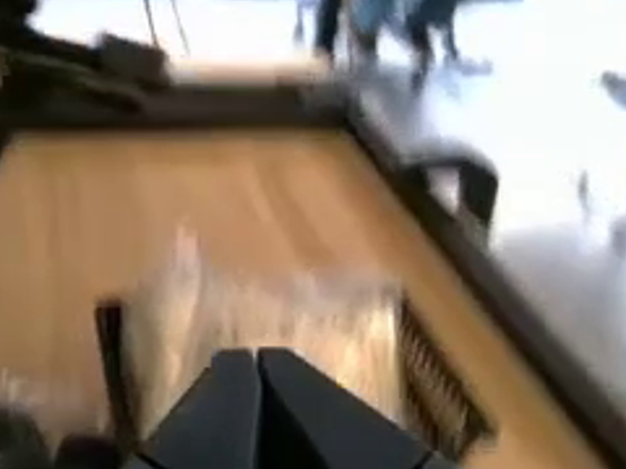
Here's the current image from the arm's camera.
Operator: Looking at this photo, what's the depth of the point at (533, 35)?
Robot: about 397 centimeters
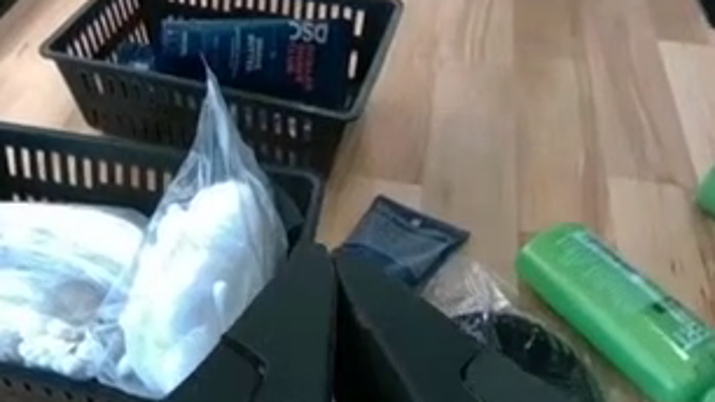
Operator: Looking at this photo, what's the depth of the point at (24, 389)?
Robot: about 22 centimeters
